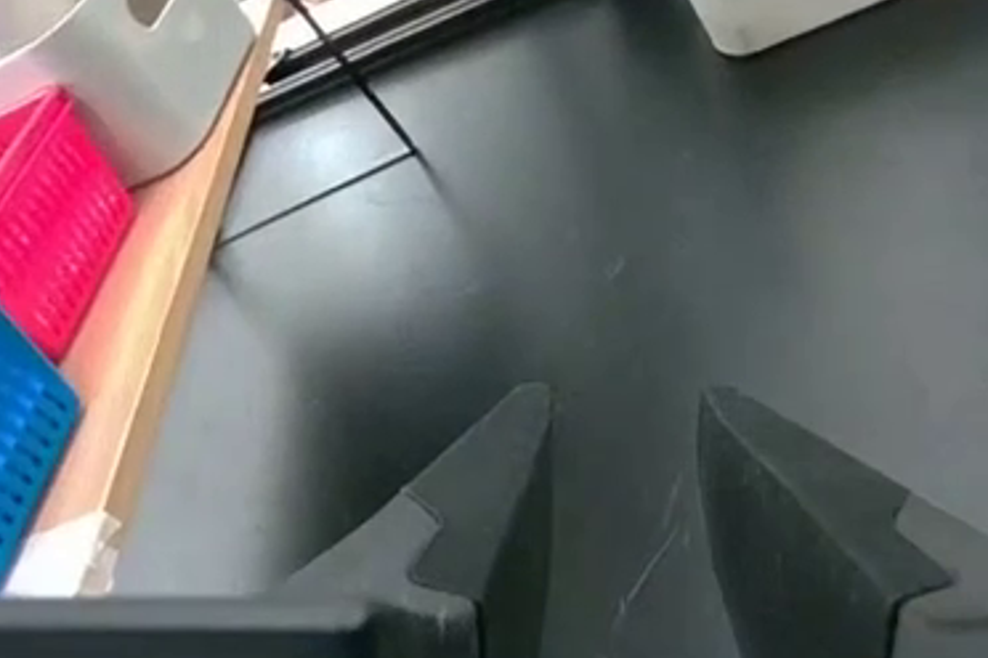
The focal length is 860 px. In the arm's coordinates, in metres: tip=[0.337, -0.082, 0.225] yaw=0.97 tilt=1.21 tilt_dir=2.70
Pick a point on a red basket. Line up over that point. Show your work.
Red basket: at (6, 197)
Where the gripper would land: below the picture
Error right in the picture ~ -0.245 m
Error up in the picture ~ 0.191 m
Picture right, in the arm's axes = (cos(yaw), sin(yaw)) = (cos(0.97), sin(0.97)) = (0.565, 0.825)
Picture up, in the arm's axes = (-sin(yaw), cos(yaw)) = (-0.825, 0.565)
Move = error right * picture right + error up * picture up = -0.245 * (0.565, 0.825) + 0.191 * (-0.825, 0.565) = (-0.296, -0.094) m
Goal = tip + move = (0.337, -0.082) + (-0.296, -0.094) = (0.041, -0.176) m
Length of the move = sqrt((-0.296)**2 + (-0.094)**2) = 0.311 m
Lined up already (within 0.02 m)? 0.311 >= 0.02, so no
